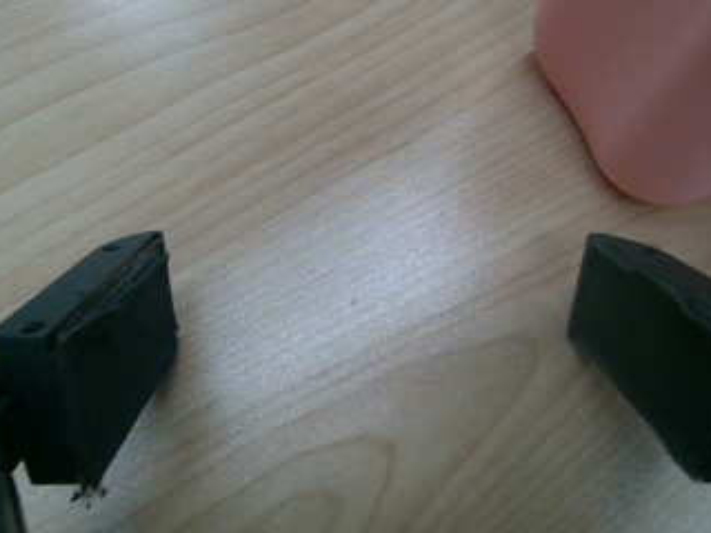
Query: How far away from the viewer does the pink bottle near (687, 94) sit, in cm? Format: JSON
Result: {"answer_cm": 8.7}
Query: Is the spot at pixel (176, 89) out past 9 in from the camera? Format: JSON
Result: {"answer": false}
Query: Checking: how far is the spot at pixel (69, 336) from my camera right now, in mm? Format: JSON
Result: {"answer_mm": 60}
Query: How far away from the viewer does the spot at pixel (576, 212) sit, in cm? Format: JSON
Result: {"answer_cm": 11.5}
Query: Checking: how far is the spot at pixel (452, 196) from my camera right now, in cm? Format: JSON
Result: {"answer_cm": 11.6}
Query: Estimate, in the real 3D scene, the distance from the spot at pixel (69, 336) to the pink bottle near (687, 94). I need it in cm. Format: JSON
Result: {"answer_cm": 10.7}
